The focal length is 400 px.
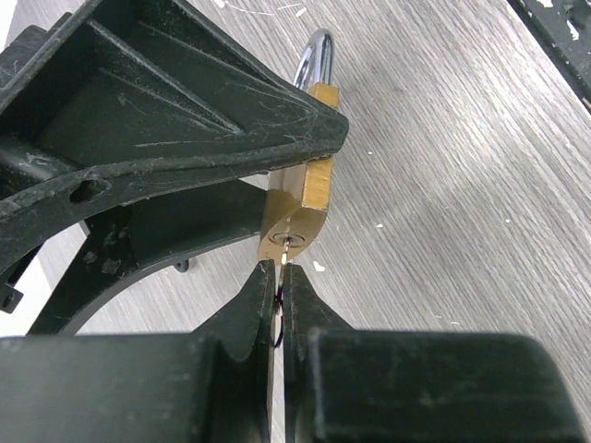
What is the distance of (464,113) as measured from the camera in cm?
23.0

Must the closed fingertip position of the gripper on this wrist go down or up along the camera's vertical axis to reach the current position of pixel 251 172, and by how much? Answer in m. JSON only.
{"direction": "up", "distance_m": 0.033}

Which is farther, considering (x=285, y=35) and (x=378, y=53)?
(x=285, y=35)

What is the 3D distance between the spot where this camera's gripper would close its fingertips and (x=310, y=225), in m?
0.024

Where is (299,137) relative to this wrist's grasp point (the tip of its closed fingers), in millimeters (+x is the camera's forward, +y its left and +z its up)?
(-27, -8, 45)

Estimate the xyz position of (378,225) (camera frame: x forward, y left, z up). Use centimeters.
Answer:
(27.5, -5.6, -0.3)

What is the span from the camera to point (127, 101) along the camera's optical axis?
111mm

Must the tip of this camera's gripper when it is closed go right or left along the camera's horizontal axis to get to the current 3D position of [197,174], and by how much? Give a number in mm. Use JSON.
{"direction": "left", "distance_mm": 20}

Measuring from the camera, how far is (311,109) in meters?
0.127

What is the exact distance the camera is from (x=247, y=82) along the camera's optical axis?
0.407 feet

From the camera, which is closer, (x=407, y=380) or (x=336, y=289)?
(x=407, y=380)

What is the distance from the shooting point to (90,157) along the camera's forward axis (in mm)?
103

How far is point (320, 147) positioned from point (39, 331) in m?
0.131

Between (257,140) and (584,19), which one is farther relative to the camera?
(584,19)

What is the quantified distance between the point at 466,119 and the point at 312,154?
145mm

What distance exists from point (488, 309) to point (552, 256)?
0.158 feet

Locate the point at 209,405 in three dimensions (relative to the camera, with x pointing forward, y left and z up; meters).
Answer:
(0.042, 0.009, -0.020)

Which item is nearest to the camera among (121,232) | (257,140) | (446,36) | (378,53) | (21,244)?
(21,244)

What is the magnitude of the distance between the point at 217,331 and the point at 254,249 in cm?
26.7

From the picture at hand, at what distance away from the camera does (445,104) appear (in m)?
0.235

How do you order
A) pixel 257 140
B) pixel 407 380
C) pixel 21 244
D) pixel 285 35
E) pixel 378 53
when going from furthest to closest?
pixel 285 35, pixel 378 53, pixel 257 140, pixel 21 244, pixel 407 380

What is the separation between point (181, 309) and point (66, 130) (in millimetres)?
354

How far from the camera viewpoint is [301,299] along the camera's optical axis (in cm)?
10.5

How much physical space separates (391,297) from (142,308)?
12.90 inches

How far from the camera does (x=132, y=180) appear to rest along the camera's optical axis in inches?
3.87

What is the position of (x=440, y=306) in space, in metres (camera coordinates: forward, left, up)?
(0.260, -0.093, -0.055)

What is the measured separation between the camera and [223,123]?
115mm
